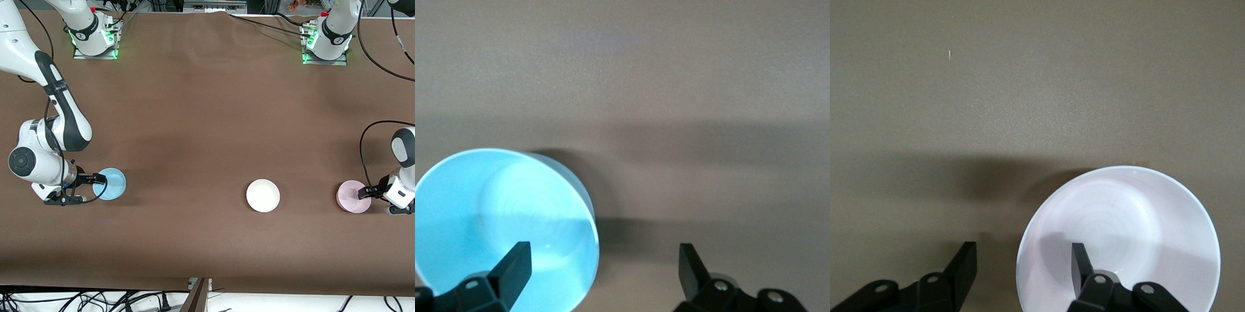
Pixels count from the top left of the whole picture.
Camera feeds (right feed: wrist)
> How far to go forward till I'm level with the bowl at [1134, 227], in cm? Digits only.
2.4
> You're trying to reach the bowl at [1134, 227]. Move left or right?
right
